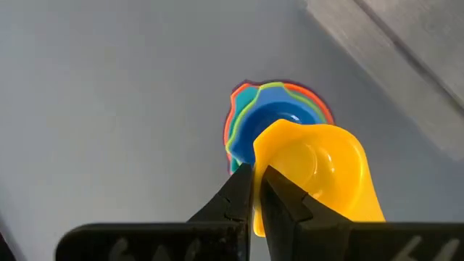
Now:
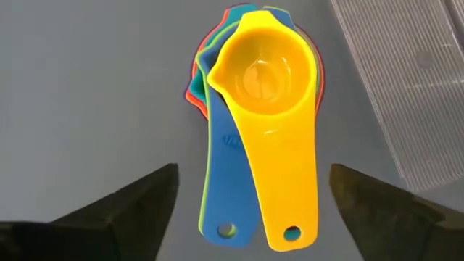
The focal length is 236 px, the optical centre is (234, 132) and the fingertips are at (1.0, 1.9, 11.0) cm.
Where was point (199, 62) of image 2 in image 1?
[230, 152]
